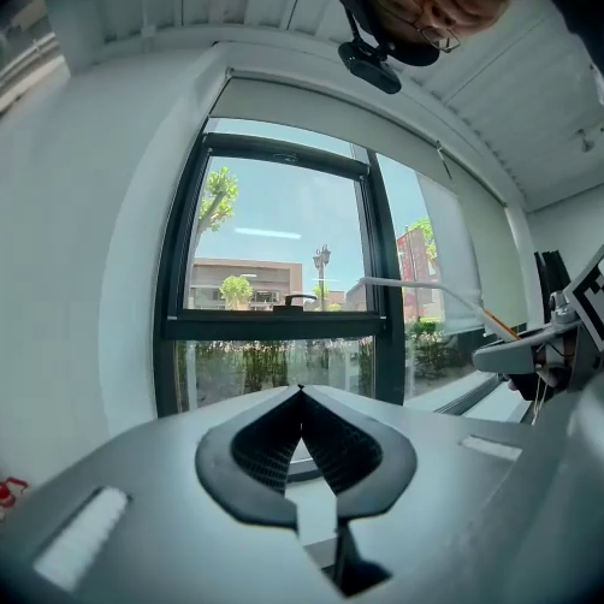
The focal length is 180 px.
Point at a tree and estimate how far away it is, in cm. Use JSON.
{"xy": [236, 290], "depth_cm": 66.4}
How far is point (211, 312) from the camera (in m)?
0.591
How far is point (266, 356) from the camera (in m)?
0.672
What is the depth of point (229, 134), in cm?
65.1
